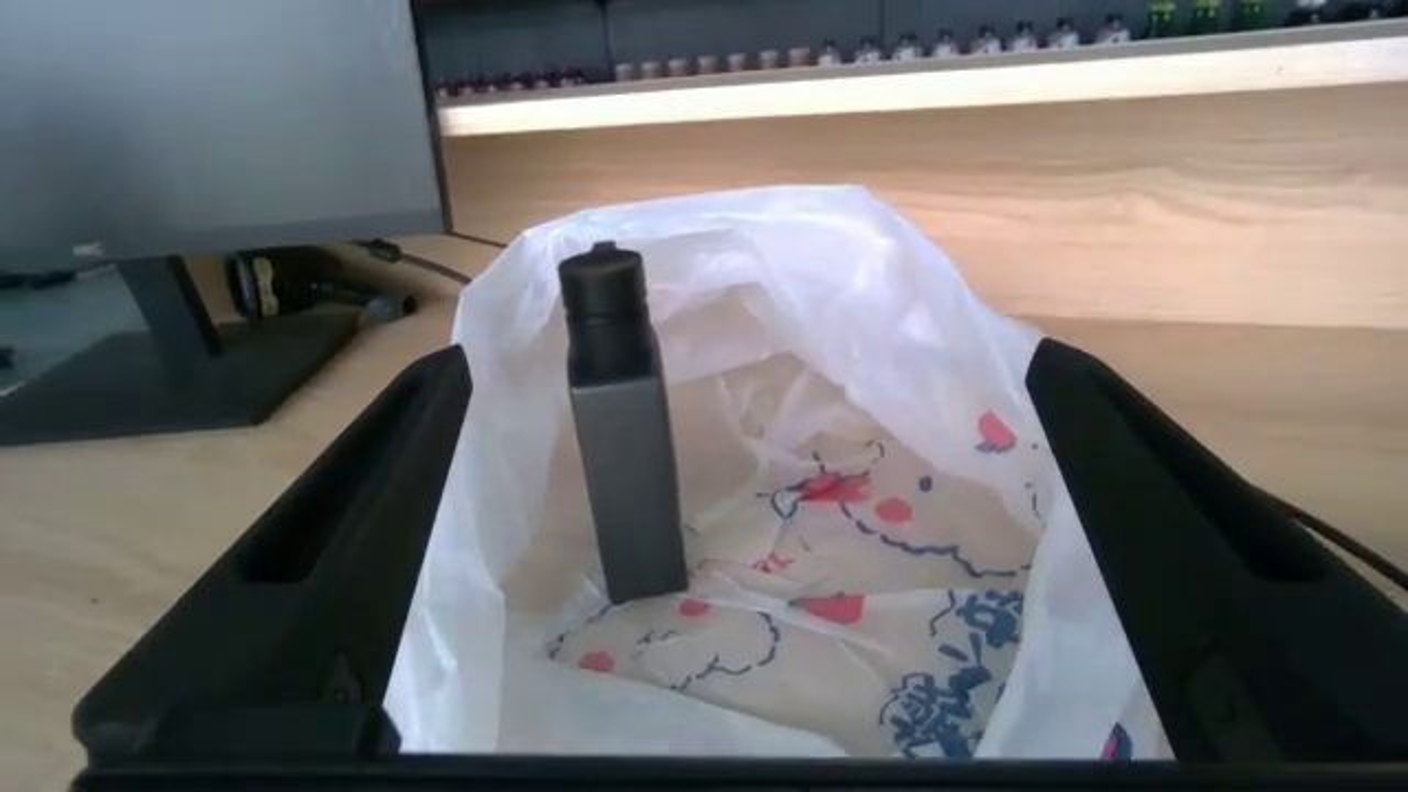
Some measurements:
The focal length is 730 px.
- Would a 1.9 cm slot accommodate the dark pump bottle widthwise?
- no
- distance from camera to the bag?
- 28.0 cm
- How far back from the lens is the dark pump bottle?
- 27.1 cm
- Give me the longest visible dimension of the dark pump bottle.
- 14.4 cm
